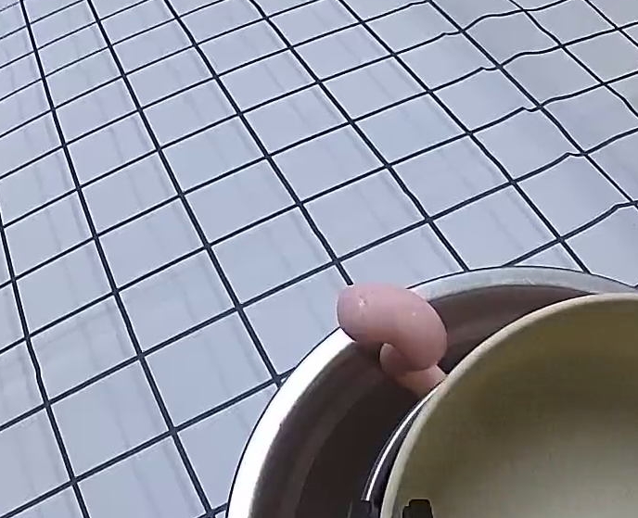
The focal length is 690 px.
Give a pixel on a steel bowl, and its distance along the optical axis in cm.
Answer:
(303, 420), 20.5 cm

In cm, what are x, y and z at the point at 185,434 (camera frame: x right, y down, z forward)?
(-5.4, 6.8, 26.8)

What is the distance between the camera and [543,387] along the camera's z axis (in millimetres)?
171

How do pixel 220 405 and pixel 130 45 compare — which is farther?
pixel 130 45

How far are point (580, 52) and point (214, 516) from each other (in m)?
0.32

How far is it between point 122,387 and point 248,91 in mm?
182

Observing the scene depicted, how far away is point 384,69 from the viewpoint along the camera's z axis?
38.0 centimetres

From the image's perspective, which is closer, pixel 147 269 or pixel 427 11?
pixel 147 269

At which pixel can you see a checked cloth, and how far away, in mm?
(303, 58), 392 mm

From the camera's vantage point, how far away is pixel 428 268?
300mm

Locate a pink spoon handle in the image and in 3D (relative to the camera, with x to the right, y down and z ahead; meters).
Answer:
(391,317), at (0.021, 0.017, 0.197)

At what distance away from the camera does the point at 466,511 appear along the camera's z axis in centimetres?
16.3

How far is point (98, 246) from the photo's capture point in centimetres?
32.9

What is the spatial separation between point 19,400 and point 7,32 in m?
0.31

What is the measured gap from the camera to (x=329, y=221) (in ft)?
1.05

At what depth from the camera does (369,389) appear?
0.696 feet

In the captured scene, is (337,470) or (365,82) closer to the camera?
(337,470)

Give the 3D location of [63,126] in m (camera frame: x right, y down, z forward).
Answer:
(-0.150, -0.081, 0.386)

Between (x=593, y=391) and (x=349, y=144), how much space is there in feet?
0.68

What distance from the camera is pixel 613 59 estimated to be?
372 millimetres

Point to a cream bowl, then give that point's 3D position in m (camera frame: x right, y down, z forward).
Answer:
(593, 465), at (0.073, 0.054, 0.170)
